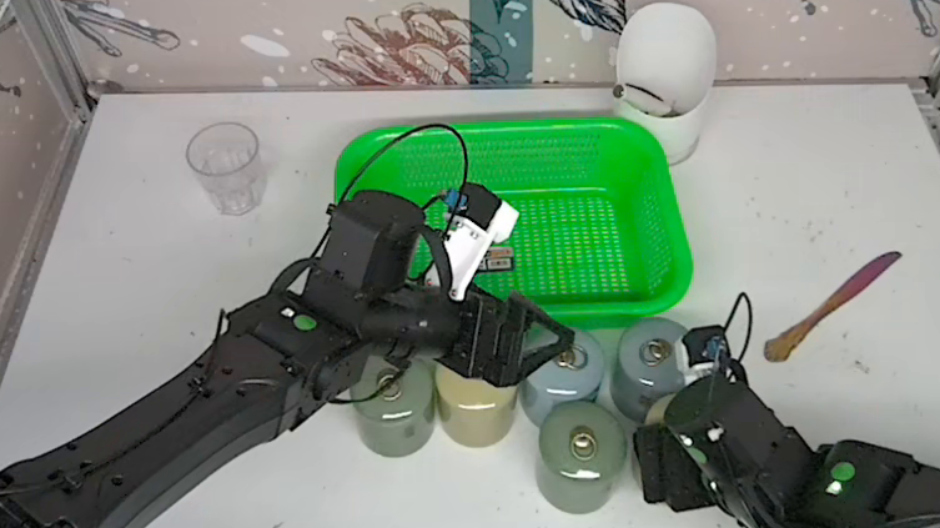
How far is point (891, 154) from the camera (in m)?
1.17
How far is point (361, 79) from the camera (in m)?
1.26
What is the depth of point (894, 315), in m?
1.02
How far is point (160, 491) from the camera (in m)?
0.60
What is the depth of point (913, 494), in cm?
58.1
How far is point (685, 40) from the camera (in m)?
1.08
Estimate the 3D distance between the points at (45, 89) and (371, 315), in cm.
78.3
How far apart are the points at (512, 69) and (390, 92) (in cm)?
17.3
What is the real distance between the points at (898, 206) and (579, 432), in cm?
54.7
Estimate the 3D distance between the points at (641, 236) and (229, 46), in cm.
60.7
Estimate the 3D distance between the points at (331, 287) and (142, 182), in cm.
58.8
